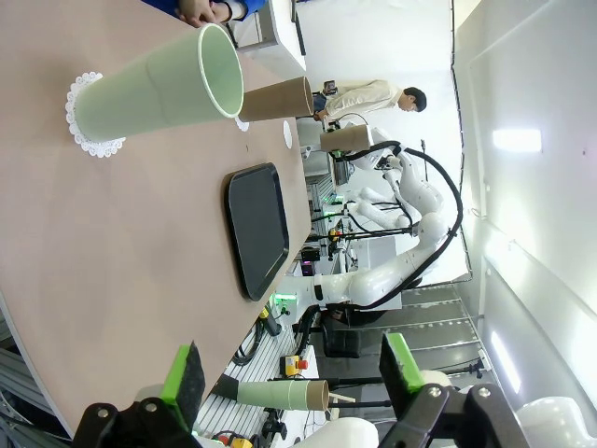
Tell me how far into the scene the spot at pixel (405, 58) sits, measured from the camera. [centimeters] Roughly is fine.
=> Its depth is about 292 centimeters.
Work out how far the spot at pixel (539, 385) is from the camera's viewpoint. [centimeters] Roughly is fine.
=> That's 233 centimeters.
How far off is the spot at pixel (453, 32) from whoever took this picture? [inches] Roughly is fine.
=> Its depth is about 106 inches.
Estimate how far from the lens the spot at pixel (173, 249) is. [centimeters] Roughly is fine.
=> Roughly 44 centimeters.
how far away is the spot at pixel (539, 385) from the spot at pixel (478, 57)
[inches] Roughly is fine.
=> About 134 inches, straight-line.
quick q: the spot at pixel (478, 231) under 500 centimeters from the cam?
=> Yes
